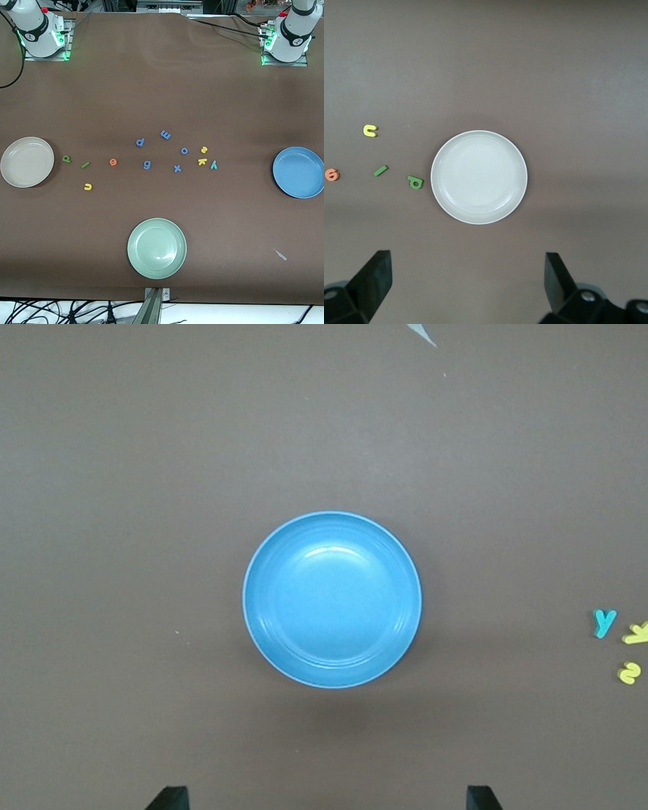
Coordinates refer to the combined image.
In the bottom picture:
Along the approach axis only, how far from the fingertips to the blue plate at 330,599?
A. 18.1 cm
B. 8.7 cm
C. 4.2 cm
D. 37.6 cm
D. 37.6 cm
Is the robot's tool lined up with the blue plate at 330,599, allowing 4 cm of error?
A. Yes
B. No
B. No
